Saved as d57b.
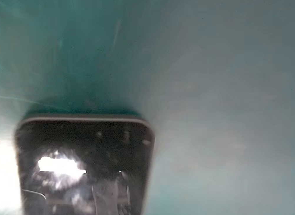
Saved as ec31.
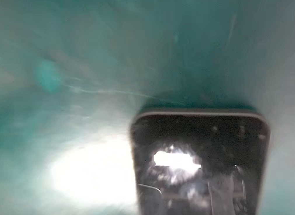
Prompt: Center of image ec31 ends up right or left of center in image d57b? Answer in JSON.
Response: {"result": "left"}

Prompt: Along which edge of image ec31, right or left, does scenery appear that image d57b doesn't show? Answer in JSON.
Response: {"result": "left"}

